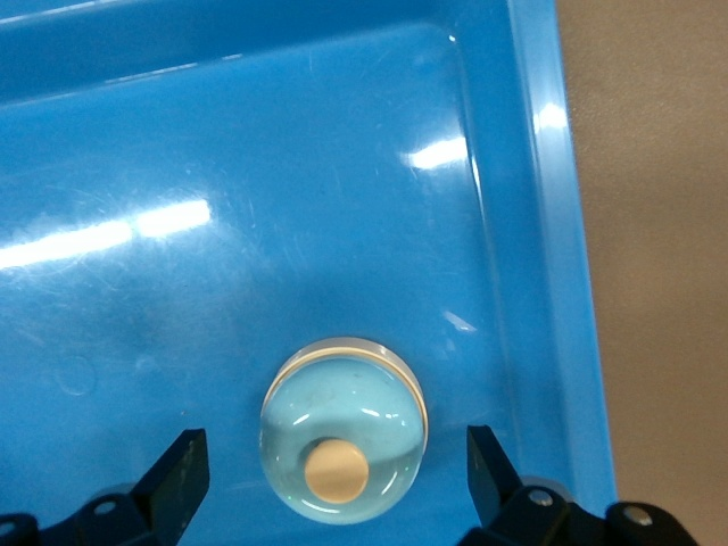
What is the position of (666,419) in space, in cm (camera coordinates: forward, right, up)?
(17.8, 12.2, -5.9)

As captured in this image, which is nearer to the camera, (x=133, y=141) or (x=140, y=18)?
(x=140, y=18)

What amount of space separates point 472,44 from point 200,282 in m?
0.133

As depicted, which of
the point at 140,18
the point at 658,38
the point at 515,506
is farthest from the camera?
the point at 658,38

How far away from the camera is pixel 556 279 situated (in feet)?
0.462

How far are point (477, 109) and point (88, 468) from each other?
0.213 meters

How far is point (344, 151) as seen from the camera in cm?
16.4

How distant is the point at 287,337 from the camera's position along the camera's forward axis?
17.4 centimetres

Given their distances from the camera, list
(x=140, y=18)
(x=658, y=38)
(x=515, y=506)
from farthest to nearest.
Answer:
(x=658, y=38) > (x=140, y=18) > (x=515, y=506)

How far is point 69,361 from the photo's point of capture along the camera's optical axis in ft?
0.583

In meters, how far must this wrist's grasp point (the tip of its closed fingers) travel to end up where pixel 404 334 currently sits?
0.045

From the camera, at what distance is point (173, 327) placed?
0.175 metres

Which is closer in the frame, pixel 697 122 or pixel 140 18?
pixel 140 18

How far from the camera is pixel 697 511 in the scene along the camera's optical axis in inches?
7.16

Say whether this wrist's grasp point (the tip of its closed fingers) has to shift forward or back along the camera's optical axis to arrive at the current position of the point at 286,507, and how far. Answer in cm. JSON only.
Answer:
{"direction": "forward", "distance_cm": 2.0}

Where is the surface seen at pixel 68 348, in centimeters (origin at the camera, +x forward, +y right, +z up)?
(17.7, -12.1, -3.0)

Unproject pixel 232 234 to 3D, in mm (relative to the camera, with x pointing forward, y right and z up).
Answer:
(169, -52, 15)

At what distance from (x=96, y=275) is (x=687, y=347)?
0.778 feet

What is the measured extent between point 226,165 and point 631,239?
0.520 ft

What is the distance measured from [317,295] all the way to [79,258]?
9.6 centimetres

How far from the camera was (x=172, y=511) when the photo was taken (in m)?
0.121

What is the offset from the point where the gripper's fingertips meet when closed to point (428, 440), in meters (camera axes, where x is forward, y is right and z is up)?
(0.015, 0.036, -0.008)

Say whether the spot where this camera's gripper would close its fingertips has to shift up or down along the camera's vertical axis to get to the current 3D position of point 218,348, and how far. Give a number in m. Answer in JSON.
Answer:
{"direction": "up", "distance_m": 0.030}

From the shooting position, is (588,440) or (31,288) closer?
(588,440)

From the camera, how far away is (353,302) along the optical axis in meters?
0.171

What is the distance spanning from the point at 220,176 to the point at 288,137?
3.0cm

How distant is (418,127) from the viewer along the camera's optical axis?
6.42 inches
